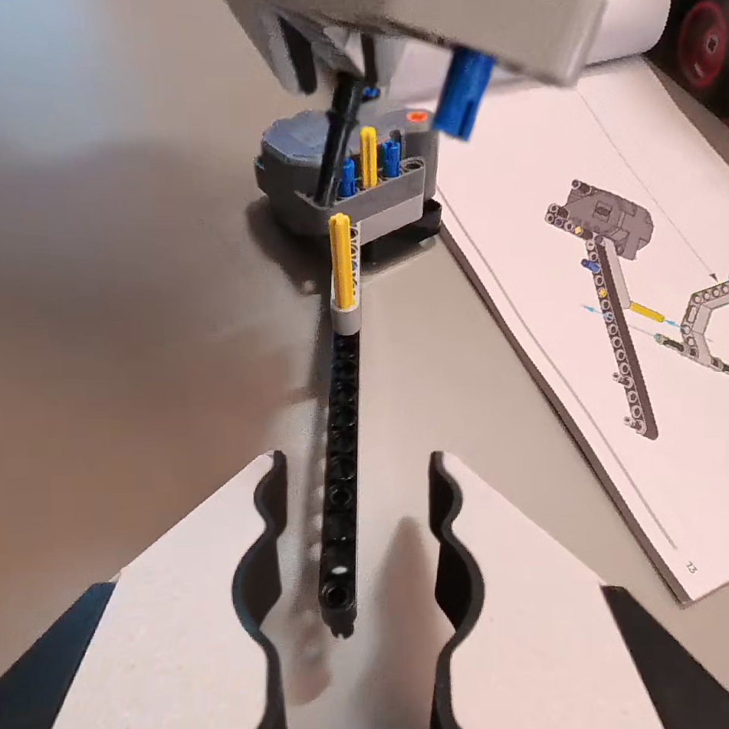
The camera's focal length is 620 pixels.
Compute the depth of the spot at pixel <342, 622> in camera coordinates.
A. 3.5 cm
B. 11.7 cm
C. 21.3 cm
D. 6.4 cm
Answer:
B. 11.7 cm
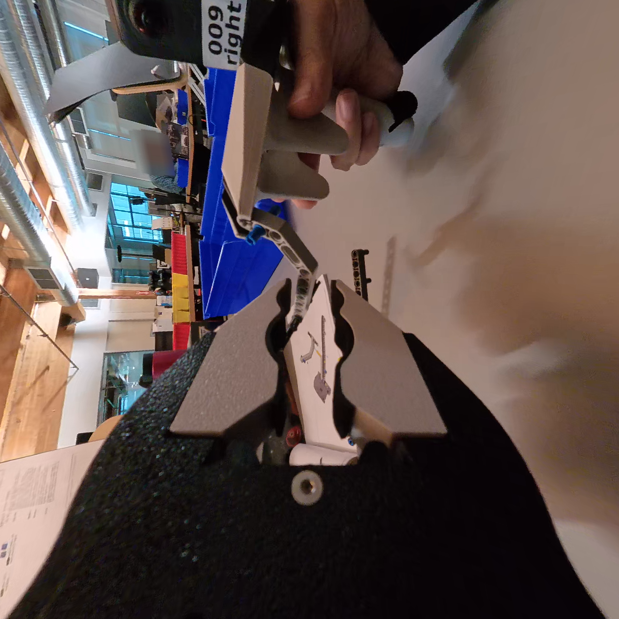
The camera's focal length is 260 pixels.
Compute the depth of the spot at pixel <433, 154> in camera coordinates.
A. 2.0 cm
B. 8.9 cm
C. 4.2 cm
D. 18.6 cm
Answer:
D. 18.6 cm
